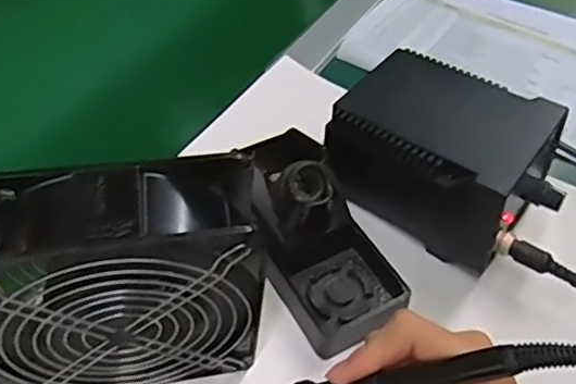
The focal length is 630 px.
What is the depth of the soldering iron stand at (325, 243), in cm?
44.6
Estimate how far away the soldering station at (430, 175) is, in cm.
49.2
